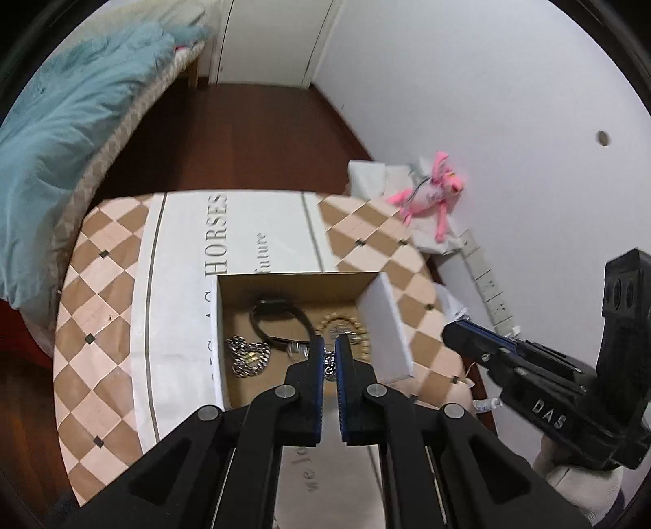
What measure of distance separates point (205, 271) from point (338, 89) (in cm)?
181.7

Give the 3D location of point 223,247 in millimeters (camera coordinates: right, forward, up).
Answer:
(-136, 304, 38)

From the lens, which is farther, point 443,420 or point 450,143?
point 450,143

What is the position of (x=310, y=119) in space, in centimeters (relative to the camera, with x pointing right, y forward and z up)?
(-11.7, 149.8, 109.6)

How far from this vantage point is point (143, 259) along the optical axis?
0.256 meters

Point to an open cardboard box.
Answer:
[228, 322]

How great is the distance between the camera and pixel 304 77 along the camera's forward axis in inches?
68.74

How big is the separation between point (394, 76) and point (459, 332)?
4.395 feet

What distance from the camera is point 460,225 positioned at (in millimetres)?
814

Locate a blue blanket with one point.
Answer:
(61, 134)

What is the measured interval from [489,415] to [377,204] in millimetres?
891

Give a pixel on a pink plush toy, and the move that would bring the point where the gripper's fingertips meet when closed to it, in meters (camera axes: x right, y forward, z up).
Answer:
(431, 195), offset (0.373, 0.675, 0.323)

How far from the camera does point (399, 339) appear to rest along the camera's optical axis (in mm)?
239

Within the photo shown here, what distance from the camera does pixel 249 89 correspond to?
1579mm

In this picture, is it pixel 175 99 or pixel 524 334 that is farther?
pixel 175 99

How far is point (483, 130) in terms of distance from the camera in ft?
2.046

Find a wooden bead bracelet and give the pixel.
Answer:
(358, 330)

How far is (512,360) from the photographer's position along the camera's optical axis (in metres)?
0.105

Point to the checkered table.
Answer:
(102, 261)

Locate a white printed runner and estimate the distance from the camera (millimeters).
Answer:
[261, 236], 331 millimeters

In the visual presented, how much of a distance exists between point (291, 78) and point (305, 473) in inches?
99.65

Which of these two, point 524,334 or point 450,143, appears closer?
point 524,334

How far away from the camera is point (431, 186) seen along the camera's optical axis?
2.625 feet
